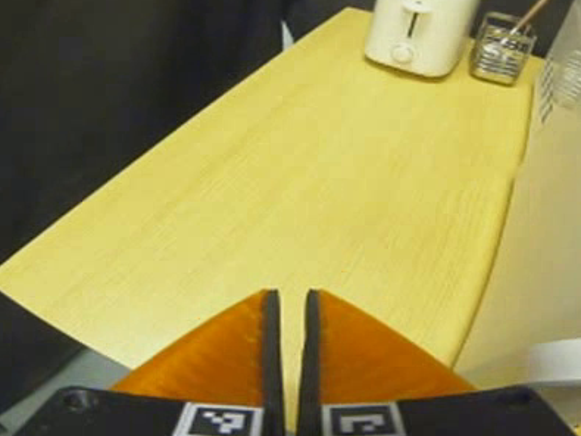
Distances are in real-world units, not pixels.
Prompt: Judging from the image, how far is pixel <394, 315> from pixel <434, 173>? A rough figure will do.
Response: 19 cm

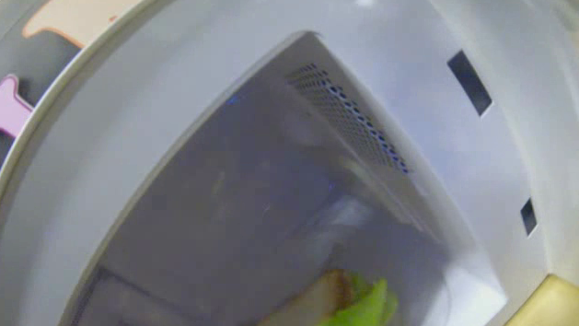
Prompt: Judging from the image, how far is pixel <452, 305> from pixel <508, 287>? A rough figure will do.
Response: 4 cm

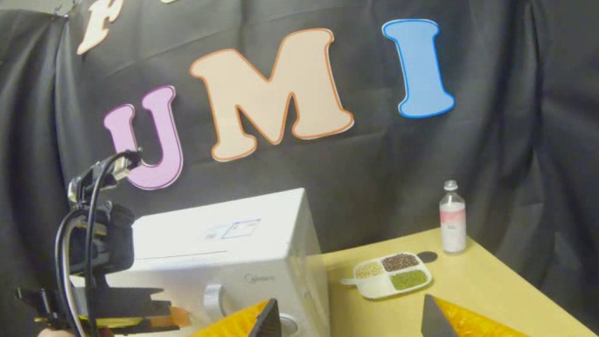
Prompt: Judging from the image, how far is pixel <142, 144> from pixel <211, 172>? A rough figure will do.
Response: 25 cm

